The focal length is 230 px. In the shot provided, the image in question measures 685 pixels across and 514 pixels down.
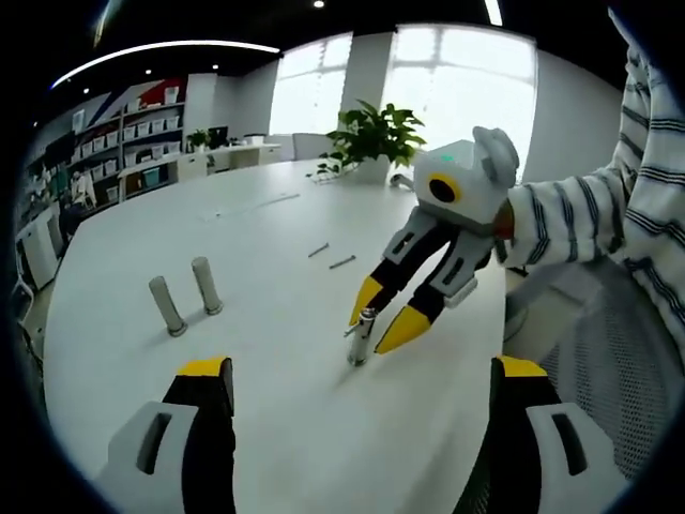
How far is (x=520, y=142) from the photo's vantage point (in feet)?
5.41

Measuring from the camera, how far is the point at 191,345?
172mm

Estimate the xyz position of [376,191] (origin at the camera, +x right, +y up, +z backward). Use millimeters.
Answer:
(66, 256, -789)

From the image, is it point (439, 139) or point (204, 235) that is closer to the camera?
point (204, 235)

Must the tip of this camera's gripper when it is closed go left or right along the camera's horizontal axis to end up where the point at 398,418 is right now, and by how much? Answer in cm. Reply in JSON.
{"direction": "right", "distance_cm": 3.0}

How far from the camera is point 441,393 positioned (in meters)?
0.17

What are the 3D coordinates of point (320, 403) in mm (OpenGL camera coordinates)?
(-31, -115, -158)

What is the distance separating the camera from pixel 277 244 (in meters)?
0.37

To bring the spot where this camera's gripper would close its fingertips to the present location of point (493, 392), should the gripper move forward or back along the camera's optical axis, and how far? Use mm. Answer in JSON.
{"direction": "back", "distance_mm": 40}

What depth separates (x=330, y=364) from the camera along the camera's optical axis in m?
0.19

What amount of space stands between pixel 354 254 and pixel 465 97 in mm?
2511

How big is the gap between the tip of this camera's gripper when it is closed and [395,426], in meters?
0.08

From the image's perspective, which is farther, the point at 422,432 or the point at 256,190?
the point at 256,190

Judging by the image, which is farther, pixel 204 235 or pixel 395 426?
pixel 204 235

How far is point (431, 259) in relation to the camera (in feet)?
1.29

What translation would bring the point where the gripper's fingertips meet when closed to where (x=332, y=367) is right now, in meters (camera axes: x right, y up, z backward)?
(-0.027, -0.038, -0.075)

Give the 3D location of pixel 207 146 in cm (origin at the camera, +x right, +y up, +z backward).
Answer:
(-217.0, 167.0, -241.5)

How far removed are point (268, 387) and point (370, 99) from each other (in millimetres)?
3005

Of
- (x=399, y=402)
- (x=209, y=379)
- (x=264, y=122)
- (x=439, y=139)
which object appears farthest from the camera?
(x=264, y=122)

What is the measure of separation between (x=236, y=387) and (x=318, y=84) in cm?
382.8

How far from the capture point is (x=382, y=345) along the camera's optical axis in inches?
6.70

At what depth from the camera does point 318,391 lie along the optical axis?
0.549ft

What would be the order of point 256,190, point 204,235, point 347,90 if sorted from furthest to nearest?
point 347,90 → point 256,190 → point 204,235

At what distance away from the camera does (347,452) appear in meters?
0.12

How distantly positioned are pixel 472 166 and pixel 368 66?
3094mm

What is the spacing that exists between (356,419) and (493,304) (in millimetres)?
266

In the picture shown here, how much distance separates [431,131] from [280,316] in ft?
8.53
